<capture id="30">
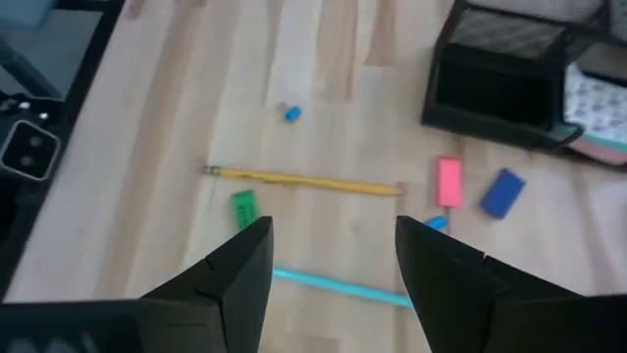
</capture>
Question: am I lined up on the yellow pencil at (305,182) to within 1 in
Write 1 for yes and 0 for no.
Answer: 0

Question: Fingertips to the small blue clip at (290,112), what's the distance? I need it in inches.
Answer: 9

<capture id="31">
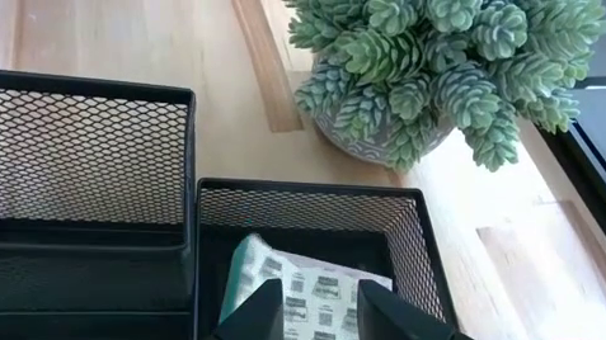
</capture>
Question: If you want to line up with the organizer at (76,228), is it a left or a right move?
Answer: left

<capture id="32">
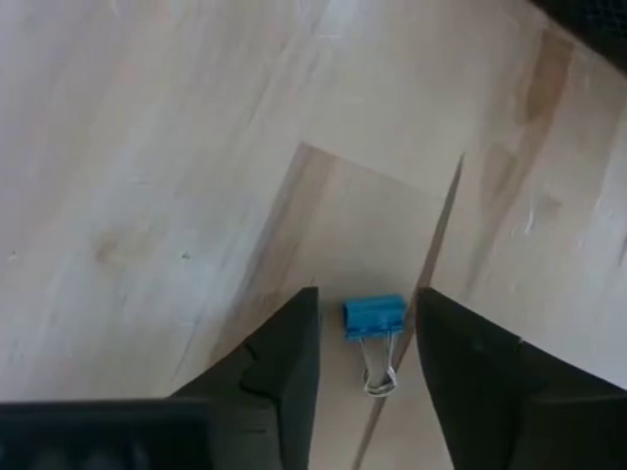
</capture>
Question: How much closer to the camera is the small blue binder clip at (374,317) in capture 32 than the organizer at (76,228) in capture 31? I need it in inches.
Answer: 4

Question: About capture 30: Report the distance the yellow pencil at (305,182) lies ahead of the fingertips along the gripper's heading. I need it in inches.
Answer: 7

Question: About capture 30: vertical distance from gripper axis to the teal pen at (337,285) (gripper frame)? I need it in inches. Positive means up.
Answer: -5

